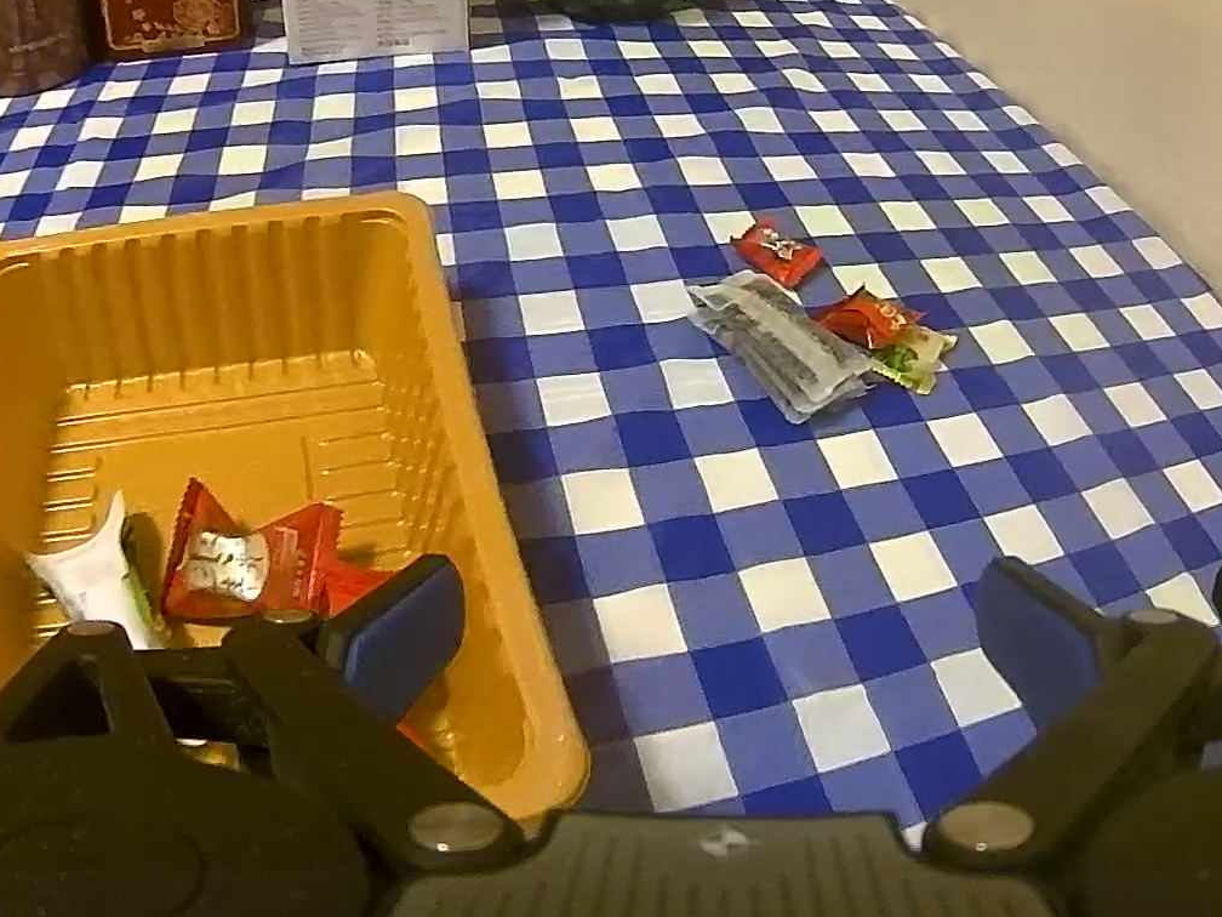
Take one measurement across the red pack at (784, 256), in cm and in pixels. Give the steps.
Real size ≈ 4.0 cm
Edge pixels: (745, 231), (810, 273)
Apparent size = √((810 − 745)² + (273 − 231)²) = 77 px
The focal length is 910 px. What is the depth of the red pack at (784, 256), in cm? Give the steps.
Distance from the camera = focal length × real size / apparent size = 910 × 4.0 / 77 = 47.3 cm
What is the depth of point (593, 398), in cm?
38.3
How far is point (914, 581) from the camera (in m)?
0.337
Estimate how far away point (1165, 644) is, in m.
0.085
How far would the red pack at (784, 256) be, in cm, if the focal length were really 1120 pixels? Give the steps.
Distance from the camera = focal length × real size / apparent size = 1120 × 4.0 / 77 = 58.2 cm
